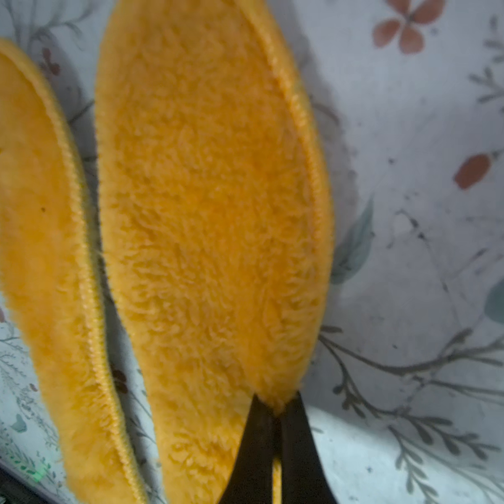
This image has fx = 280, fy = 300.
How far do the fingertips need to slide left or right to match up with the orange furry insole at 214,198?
0.020 m to the left

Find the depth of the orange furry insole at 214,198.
0.088 m

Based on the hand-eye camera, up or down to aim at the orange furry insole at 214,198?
Up

